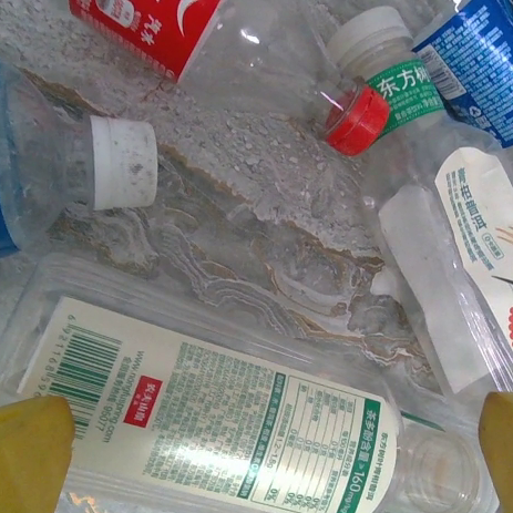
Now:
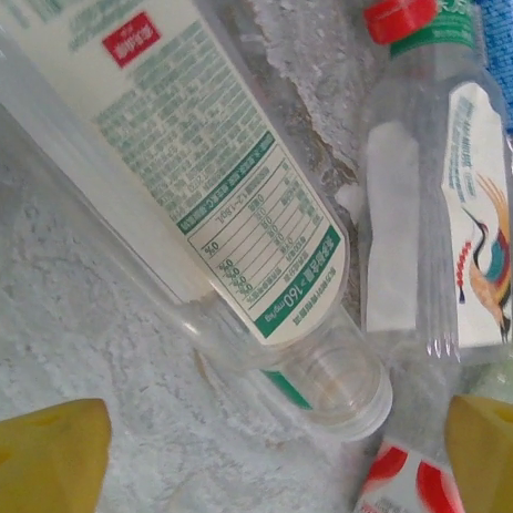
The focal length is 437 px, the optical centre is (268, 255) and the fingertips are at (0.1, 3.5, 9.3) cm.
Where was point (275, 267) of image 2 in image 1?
[331, 472]
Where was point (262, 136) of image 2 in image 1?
[273, 382]
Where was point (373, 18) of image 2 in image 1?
[337, 139]
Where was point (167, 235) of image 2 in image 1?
[235, 506]
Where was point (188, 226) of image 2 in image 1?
[247, 492]
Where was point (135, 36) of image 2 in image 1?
[143, 398]
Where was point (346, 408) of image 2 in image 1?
[461, 501]
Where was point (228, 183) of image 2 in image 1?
[262, 441]
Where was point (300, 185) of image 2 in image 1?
[324, 391]
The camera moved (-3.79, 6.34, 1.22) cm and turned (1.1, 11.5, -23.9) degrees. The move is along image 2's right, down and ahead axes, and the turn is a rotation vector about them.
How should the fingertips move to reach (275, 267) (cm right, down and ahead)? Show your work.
Match in image 1: (331, 472)
Lens distortion: small
Without the rotation = (331, 472) rotated by (-1.1, -11.5, 23.9) degrees = (148, 474)
Parallax in y = 474 - 267 = 207 px
Pixels from centre = 474 - 255 = 219 px
Depth = (focal length × move down - pixels from centre × move ahead) / parallax = (437 × 6.34 - 219 × 1.22) / 207 = (2770.58 - 267.18) / 207 = 2503.4 / 207 = 12.1 cm
Right of the camera = (x - centre x) × depth / focal length = (275 - 268) × 12.1 / 437 = 0.2 cm
Down from the camera = (y - centre y) × depth / focal length = (267 - 255) × 12.1 / 437 = 0.3 cm
Offset = (right, down, depth) - fingertips = (0.2, 0.3, 12.1) - (0.1, 3.5, 9.3) = (0.1, -3.2, 2.8) cm
Between the fingers? no
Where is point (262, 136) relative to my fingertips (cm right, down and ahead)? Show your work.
Match in image 1: (273, 382)
Lens distortion: small
Without the rotation = (273, 382) rotated by (-1.1, -11.5, 23.9) degrees = (130, 367)
Parallax in y = 367 - 136 = 231 px
Pixels from centre = 367 - 255 = 112 px
Depth = (focal length × move down - pixels from centre × move ahead) / parallax = (437 × 6.34 - 112 × 1.22) / 231 = (2770.58 - 136.64) / 231 = 2633.94 / 231 = 11.4 cm
Right of the camera = (x - centre x) × depth / focal length = (262 - 268) × 11.4 / 437 = -0.2 cm
Down from the camera = (y - centre y) × depth / focal length = (136 - 255) × 11.4 / 437 = -3.1 cm
Offset = (right, down, depth) - fingertips = (-0.2, -3.1, 11.4) - (0.1, 3.5, 9.3) = (-0.3, -6.6, 2.1) cm
Between the fingers? no
